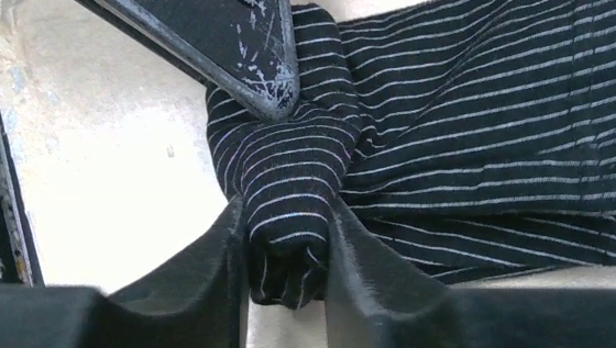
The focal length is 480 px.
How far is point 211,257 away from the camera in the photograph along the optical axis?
3.68 inches

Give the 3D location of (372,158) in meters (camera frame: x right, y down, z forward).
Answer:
(0.020, -0.005, 0.152)

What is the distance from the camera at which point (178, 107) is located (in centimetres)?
18.2

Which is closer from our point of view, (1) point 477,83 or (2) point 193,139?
(1) point 477,83

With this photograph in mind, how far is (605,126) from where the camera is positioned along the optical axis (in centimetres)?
14.3

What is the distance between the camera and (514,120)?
0.481ft

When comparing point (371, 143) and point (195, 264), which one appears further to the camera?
point (371, 143)

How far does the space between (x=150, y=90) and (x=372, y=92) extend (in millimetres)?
87

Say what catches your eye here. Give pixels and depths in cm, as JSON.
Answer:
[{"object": "underwear", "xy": [499, 92], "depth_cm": 14.8}]

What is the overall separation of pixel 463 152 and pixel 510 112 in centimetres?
1.9

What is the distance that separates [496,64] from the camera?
0.492 feet

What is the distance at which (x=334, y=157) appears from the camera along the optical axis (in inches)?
5.43

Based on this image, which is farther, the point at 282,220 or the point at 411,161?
the point at 411,161

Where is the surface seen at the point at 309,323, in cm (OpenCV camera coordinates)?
(0.0, 5.0, 16.2)

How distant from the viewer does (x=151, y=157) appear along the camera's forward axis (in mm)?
180

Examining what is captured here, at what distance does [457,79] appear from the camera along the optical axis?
15.3cm

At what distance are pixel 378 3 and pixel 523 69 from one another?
6.0 centimetres
